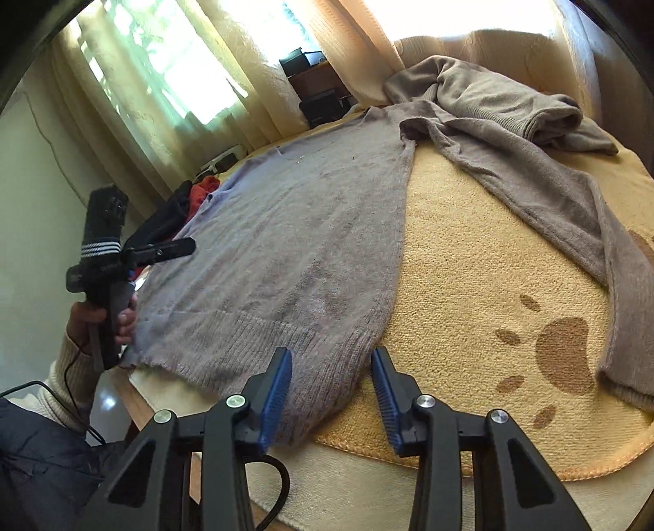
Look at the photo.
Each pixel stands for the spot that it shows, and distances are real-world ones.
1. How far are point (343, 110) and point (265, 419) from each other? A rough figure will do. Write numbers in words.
Six hundred thirty-five millimetres.
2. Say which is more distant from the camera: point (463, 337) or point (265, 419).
Point (463, 337).
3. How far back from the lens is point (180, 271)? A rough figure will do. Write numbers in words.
Two hundred ninety-seven millimetres.
